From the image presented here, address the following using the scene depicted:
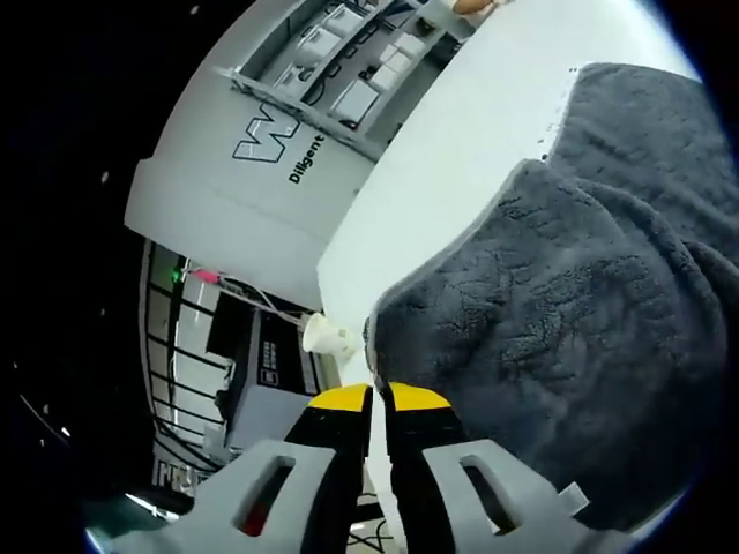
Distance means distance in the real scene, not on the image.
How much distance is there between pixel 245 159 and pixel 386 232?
2153 mm

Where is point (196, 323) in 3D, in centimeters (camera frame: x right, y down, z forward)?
(-253.5, 67.4, 278.9)

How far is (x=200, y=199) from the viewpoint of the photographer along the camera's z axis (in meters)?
1.87

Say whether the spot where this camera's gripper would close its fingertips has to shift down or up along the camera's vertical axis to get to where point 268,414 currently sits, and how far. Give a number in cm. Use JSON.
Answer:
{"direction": "down", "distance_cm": 104.9}

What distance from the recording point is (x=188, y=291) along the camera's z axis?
8.422 feet

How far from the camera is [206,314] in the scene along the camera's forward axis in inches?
109.87

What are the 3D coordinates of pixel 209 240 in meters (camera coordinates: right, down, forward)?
(-1.635, -0.359, 2.020)

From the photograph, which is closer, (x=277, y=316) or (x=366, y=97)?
(x=366, y=97)

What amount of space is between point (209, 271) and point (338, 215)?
1429 millimetres

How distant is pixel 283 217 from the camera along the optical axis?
2.27 metres

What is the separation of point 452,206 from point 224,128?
96.30 inches

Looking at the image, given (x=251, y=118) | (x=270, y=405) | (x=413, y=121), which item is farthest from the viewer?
(x=251, y=118)

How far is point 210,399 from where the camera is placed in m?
3.35

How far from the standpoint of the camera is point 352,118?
1750 mm

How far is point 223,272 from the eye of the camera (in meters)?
2.14

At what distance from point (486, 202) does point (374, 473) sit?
41.1 cm

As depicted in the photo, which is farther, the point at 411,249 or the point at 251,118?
the point at 251,118

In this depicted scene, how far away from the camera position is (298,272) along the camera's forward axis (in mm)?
2490

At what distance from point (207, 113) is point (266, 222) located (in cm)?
135.9

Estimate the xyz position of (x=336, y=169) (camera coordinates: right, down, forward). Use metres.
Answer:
(-0.372, -1.076, 2.261)

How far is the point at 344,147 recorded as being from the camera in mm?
2186

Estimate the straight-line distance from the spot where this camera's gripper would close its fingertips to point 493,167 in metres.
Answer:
0.33

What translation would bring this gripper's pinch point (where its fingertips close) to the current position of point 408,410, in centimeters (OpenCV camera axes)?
(1.5, -0.4, -4.8)

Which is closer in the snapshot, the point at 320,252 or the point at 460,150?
the point at 460,150

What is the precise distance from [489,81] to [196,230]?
2.55m

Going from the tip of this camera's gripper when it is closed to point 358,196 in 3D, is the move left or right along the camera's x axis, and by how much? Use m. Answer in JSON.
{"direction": "left", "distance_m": 0.048}

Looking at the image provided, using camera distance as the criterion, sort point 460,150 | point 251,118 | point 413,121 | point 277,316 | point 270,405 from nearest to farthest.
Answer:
point 460,150 → point 413,121 → point 270,405 → point 251,118 → point 277,316
